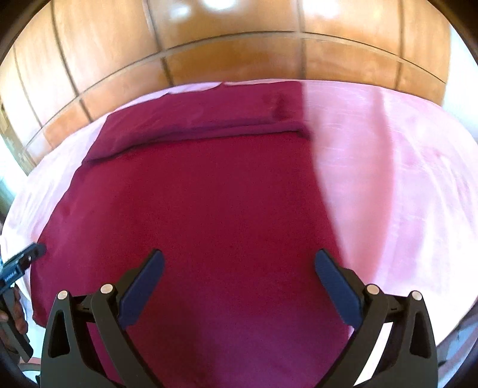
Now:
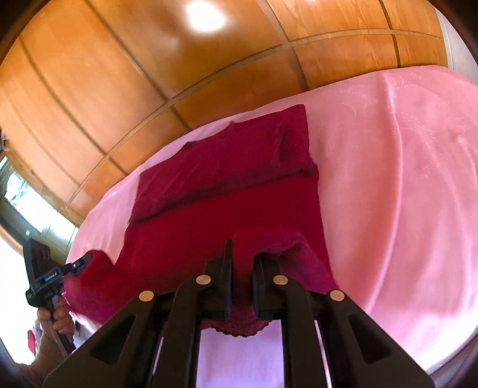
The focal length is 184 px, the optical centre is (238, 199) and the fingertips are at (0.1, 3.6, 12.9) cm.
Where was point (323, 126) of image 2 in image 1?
[320, 107]
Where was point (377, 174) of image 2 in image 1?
[370, 156]
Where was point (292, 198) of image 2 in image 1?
[285, 151]
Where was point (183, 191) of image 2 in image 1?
[154, 128]
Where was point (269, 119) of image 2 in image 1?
[264, 86]
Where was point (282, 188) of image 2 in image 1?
[274, 141]
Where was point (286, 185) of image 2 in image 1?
[279, 140]
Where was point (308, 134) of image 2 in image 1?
[304, 108]
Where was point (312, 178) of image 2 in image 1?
[307, 140]
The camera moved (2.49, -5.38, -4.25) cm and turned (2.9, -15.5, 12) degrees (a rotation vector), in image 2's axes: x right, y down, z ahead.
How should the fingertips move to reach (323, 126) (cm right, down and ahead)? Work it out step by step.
Same point in image 1: (320, 107)
Lens distortion: too large to triangulate
Depth: about 27.7 cm
Right of the camera: about 14.8 cm
Down from the camera: about -12.8 cm
From the fingertips = (right, down, depth) - fingertips = (14.8, -12.8, 27.7) - (0.1, 3.6, 12.9) = (14.7, -16.4, 14.8) cm
Would closing now pinch that exact spot? no
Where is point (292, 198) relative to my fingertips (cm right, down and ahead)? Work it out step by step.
Same point in image 1: (285, 151)
Lens distortion: small
Without the rotation = (285, 151) rotated by (-2.9, 15.5, -12) degrees = (330, 141)
Shift in y = 141 - 198 = -57 px
Pixels from centre = 141 - 199 = -58 px
Depth = (focal length * move down - pixels from centre * move ahead) / shift = (184 * (-5.38) - (-58) * (-4.25)) / (-57) = (-989.92 - 246.5) / (-57) = -1236.42 / (-57) = 21.7 cm
Right of the camera = (x - centre x) * depth / focal length = (292 - 238) * 21.7 / 184 = 6.4 cm
Down from the camera = (y - centre y) * depth / focal length = (198 - 199) * 21.7 / 184 = -0.1 cm
From the fingertips = (right, down, depth) - fingertips = (6.4, -0.1, 21.7) - (0.1, 3.6, 12.9) = (6.3, -3.7, 8.8) cm
Would closing now pinch that exact spot? no
